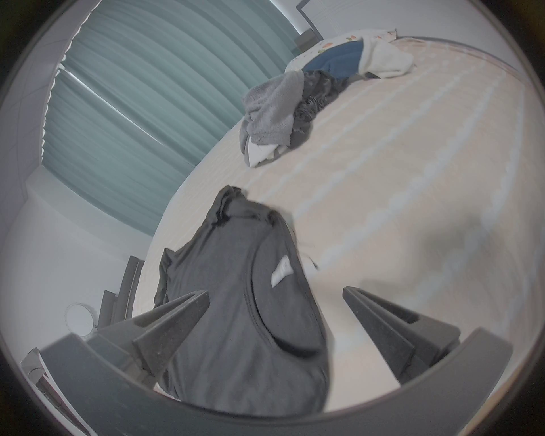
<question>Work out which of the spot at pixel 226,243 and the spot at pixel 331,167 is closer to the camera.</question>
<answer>spot at pixel 331,167</answer>
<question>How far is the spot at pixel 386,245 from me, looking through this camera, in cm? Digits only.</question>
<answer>10.7</answer>
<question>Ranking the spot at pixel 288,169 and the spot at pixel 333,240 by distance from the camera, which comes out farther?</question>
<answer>spot at pixel 288,169</answer>
